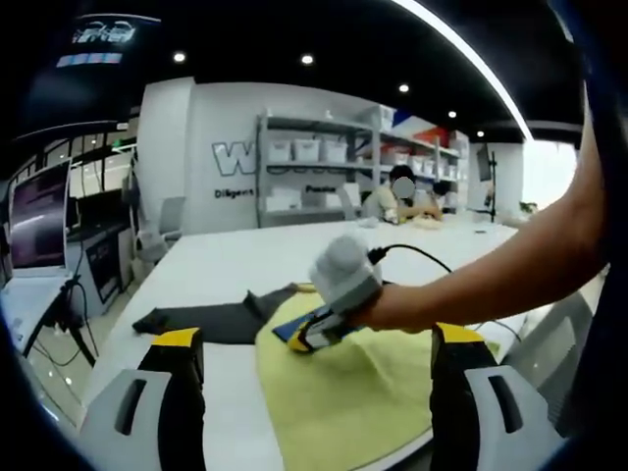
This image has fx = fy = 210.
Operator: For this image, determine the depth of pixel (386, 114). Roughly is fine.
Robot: Roughly 9 ft.
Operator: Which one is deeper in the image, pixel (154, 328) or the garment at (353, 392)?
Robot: Pixel (154, 328).
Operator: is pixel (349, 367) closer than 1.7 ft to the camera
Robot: Yes.
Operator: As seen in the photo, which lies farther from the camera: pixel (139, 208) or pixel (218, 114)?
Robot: Pixel (218, 114).
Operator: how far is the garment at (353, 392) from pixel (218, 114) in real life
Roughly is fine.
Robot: Roughly 10 ft.
